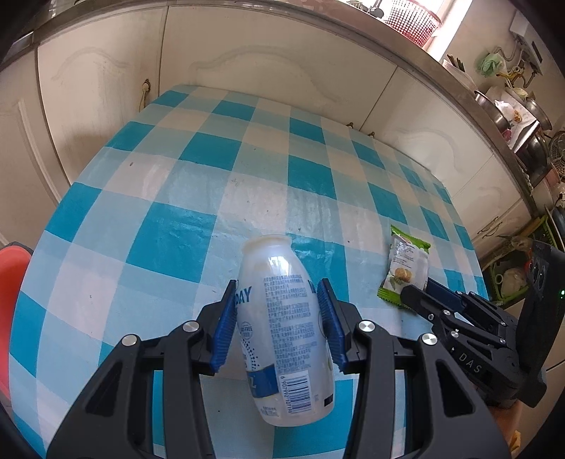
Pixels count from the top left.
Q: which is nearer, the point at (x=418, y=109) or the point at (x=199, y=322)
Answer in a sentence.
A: Of the point at (x=418, y=109) and the point at (x=199, y=322), the shallower in depth is the point at (x=199, y=322).
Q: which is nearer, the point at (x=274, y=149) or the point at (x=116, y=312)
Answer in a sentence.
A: Of the point at (x=274, y=149) and the point at (x=116, y=312), the shallower in depth is the point at (x=116, y=312).
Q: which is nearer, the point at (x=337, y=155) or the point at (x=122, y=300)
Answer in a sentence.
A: Of the point at (x=337, y=155) and the point at (x=122, y=300), the shallower in depth is the point at (x=122, y=300).
